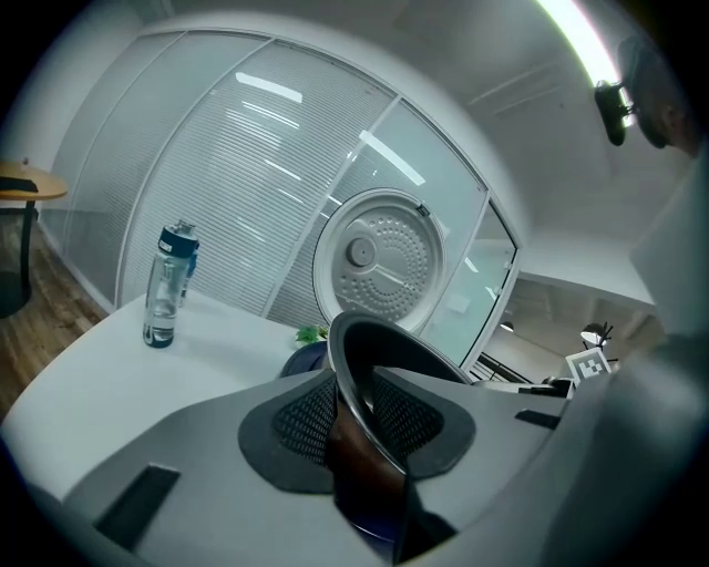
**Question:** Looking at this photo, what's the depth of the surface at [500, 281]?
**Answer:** approx. 156.0 centimeters

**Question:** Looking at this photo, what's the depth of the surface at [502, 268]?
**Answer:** approx. 156.3 centimeters

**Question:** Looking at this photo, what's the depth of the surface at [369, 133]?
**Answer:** approx. 81.0 centimeters

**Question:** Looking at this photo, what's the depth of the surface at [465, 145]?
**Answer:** approx. 99.8 centimeters

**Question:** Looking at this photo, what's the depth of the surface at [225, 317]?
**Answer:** approx. 45.6 centimeters

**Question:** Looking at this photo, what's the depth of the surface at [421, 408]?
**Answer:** approx. 6.5 centimeters

